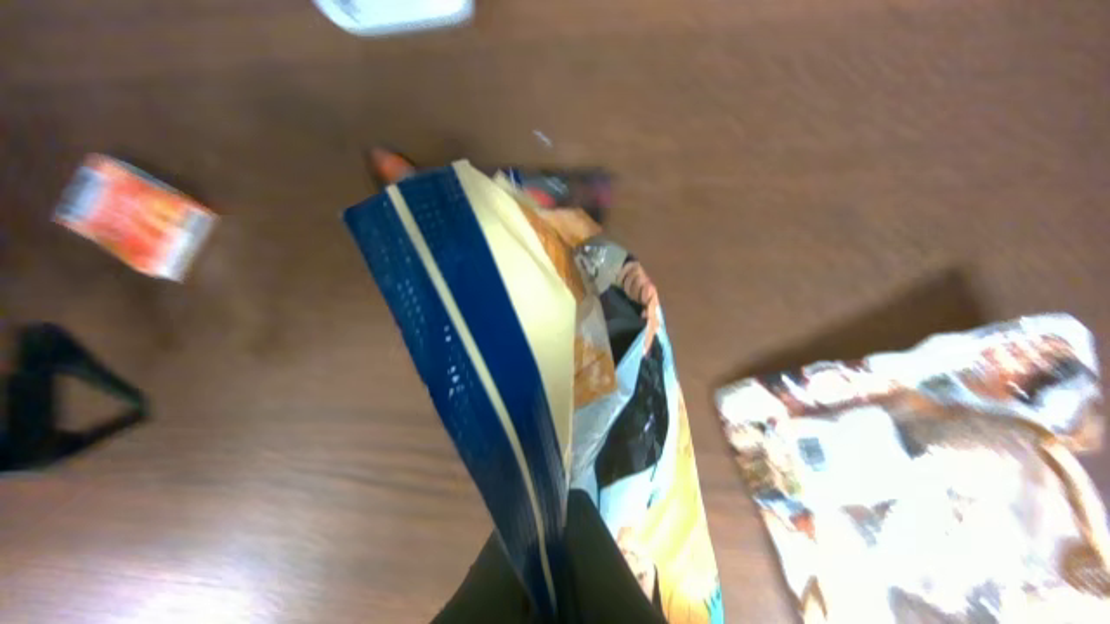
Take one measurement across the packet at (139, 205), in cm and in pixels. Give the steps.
Real size ≈ 5.3 cm
Endpoints: (112, 254), (155, 179)
Size in the image = √((155 − 112)² + (254 − 179)²) = 86 px
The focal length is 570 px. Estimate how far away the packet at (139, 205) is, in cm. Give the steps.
Distance = focal length × real size ÷ size in the image = 570 × 5.3 ÷ 86 = 35.1 cm
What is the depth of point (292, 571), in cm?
33.8
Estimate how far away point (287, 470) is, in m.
0.344
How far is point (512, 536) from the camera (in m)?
0.072
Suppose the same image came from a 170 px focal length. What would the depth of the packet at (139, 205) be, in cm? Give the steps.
Distance = focal length × real size ÷ size in the image = 170 × 5.3 ÷ 86 = 10.5 cm
